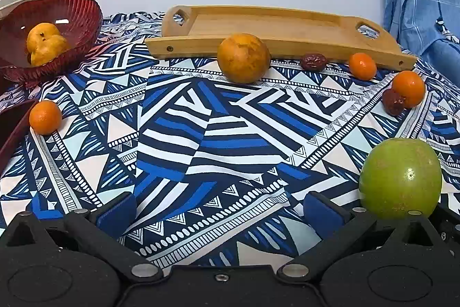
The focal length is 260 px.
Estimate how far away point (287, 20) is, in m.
0.45
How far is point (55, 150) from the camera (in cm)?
18.9
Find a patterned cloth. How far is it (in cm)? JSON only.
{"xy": [209, 136], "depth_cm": 19.7}
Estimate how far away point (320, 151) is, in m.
0.18
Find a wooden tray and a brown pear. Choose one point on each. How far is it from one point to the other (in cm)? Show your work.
Wooden tray: at (277, 29), depth ≈ 39.4 cm
Brown pear: at (243, 58), depth ≈ 22.7 cm
Gap in the image plane ≈ 12.6 cm
Depth gap = 39.4 - 22.7 = 16.7 cm
Straight-line distance = √(gap in the image plane² + depth gap²) = √(12.6² + 16.7²) = 20.9 cm
